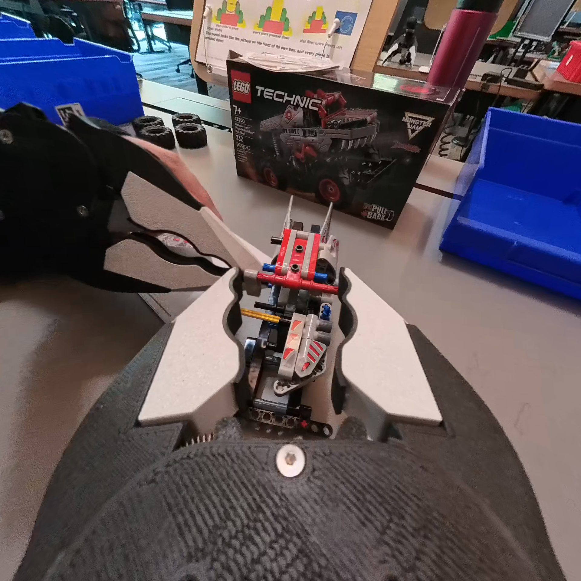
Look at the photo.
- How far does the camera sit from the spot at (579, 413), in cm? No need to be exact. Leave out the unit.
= 19
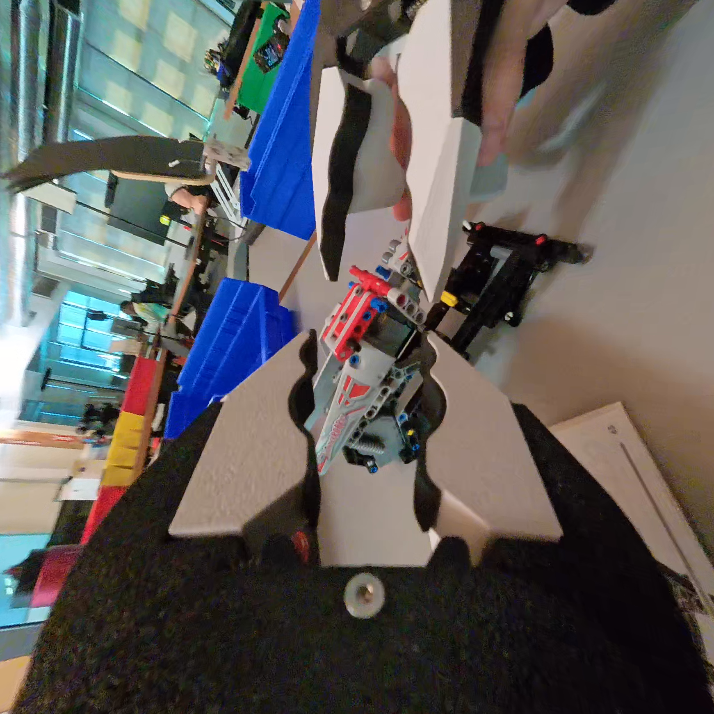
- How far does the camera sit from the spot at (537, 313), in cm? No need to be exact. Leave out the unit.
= 19
